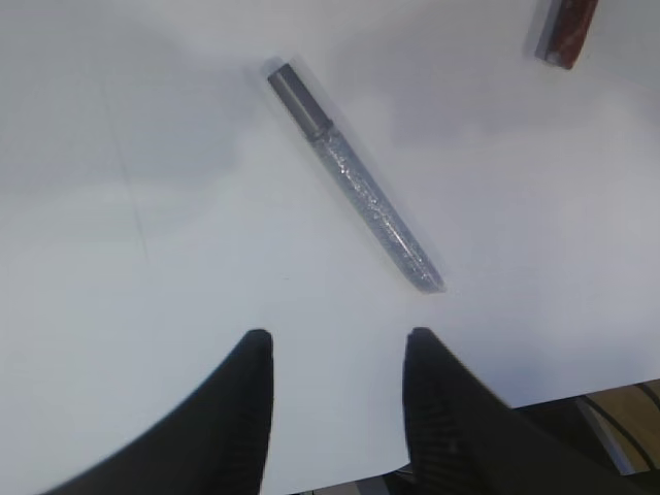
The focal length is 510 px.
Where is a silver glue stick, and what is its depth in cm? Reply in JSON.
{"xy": [356, 192], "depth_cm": 23.2}
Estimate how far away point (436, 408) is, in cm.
9.1
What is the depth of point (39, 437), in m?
0.246
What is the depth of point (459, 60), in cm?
23.4
